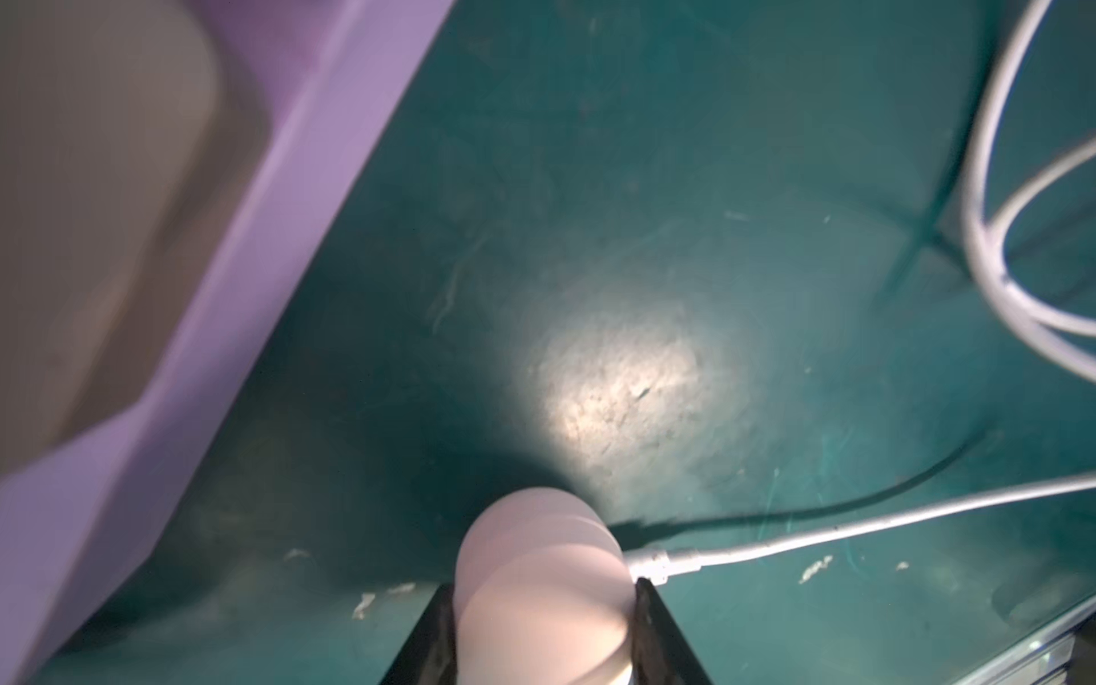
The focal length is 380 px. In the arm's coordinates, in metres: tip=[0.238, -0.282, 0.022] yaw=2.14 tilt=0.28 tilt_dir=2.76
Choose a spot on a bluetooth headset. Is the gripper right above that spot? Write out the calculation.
Bluetooth headset: at (538, 569)
Where the gripper would land: (541, 590)
Offset right in the image ≈ -0.004 m
Offset up in the image ≈ 0.020 m
Image right, in the arm's axes = (cos(yaw), sin(yaw)) = (cos(2.14), sin(2.14)) = (-0.539, 0.842)
Image up, in the arm's axes = (-sin(yaw), cos(yaw)) = (-0.842, -0.539)
Move = offset right * image right + offset up * image up = -0.004 * (-0.539, 0.842) + 0.020 * (-0.842, -0.539) = (-0.015, -0.014) m
New position = tip + move = (0.238, -0.282) + (-0.015, -0.014) = (0.223, -0.296) m
Distance to move = sqrt((-0.015)^2 + (-0.014)^2) = 0.021 m
Lined up (within 0.02 m)? 0.021 >= 0.02, so no
